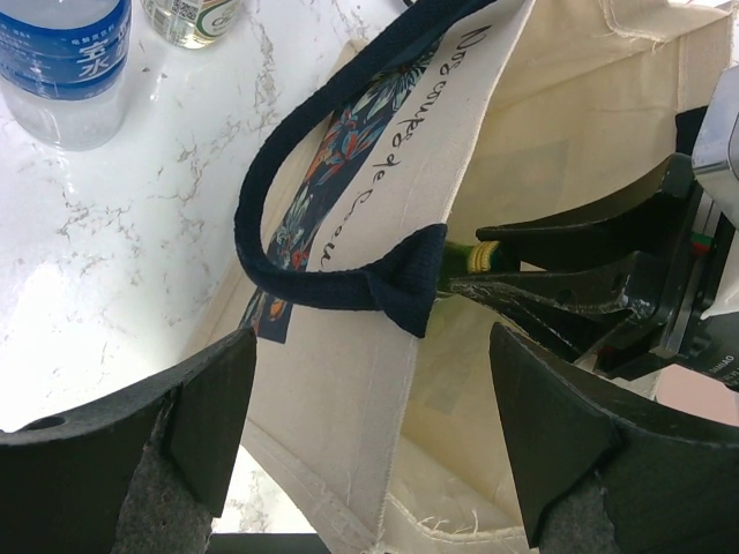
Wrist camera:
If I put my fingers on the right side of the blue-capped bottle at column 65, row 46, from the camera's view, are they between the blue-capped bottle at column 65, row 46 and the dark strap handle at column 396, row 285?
yes
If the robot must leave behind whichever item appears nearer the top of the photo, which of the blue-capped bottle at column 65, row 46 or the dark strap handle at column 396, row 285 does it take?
the dark strap handle
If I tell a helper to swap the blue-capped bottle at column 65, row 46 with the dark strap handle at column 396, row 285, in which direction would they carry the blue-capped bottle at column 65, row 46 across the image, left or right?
right
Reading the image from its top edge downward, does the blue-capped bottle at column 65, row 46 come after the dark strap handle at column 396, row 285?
no
